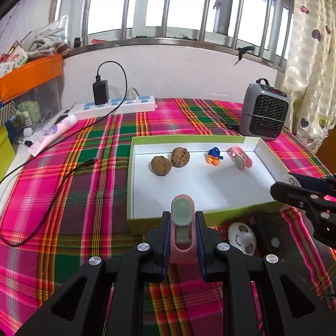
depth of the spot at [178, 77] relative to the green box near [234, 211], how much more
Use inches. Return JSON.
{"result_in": 14.4}

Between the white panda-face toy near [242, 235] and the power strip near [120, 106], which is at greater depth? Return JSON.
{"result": "power strip"}

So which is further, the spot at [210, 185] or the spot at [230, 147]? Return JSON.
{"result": "spot at [230, 147]"}

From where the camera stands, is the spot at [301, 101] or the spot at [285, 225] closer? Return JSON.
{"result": "spot at [285, 225]"}

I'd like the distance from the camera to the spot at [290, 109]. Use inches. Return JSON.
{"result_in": 22.2}

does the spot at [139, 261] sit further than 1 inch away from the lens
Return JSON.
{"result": true}

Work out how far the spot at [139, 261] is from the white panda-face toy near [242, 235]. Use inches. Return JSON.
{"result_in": 4.8}

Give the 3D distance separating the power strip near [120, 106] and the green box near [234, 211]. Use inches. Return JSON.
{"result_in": 14.7}

